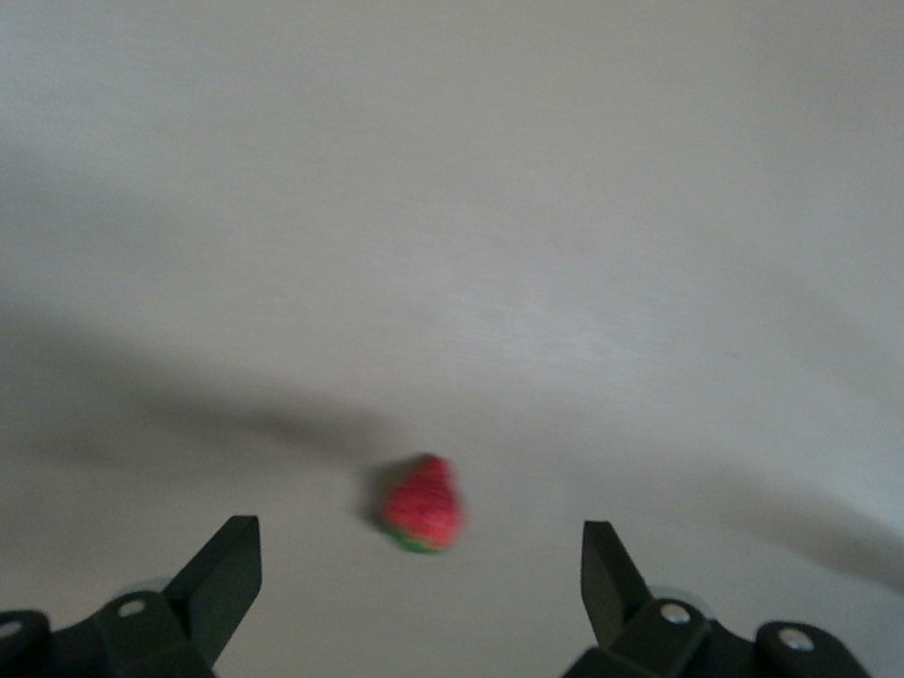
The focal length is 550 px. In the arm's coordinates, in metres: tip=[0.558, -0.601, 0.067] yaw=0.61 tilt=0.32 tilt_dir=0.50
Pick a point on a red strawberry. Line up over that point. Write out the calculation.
Red strawberry: pixel (421, 514)
Where the gripper would land: (380, 474)
Offset right in the image ≈ 0.013 m
Offset up in the image ≈ -0.013 m
Image right, in the arm's axes = (cos(yaw), sin(yaw)) = (cos(0.61), sin(0.61)) = (0.820, 0.573)
Image up, in the arm's axes = (-sin(yaw), cos(yaw)) = (-0.573, 0.820)
Move = offset right * image right + offset up * image up = 0.013 * (0.820, 0.573) + (-0.013) * (-0.573, 0.820) = (0.018, -0.003) m
Target = tip + move = (0.558, -0.601) + (0.018, -0.003) = (0.576, -0.604) m
Distance to move = sqrt(0.018^2 + (-0.003)^2) = 0.018 m
Lined up before the move (within 0.02 m)? 0.018 < 0.02, so yes
